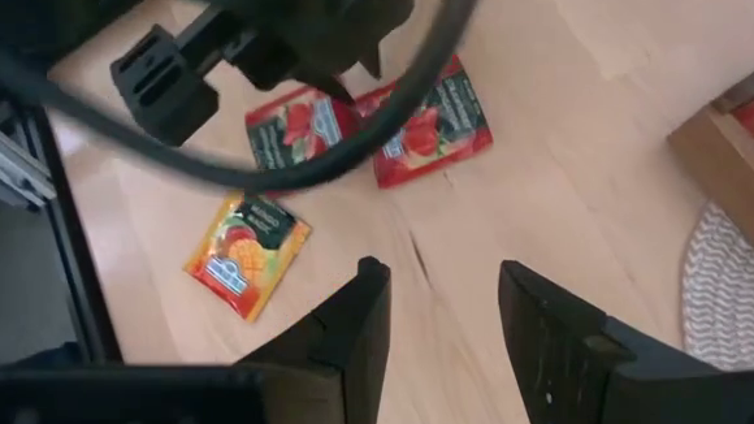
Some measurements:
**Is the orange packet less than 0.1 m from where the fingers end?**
No.

